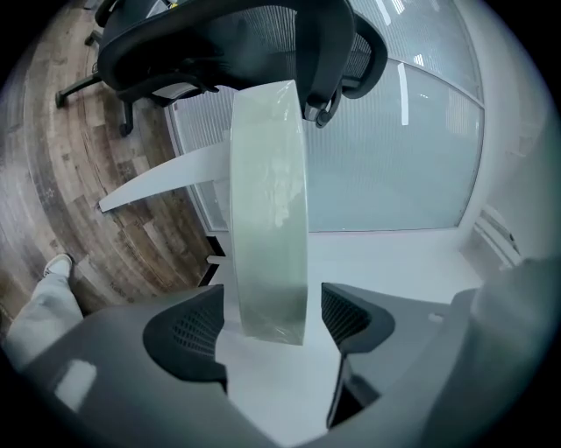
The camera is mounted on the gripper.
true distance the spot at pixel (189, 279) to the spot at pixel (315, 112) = 121.3 cm
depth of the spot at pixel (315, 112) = 24.2 cm
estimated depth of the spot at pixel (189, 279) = 87.3 cm
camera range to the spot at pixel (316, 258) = 103.0 cm
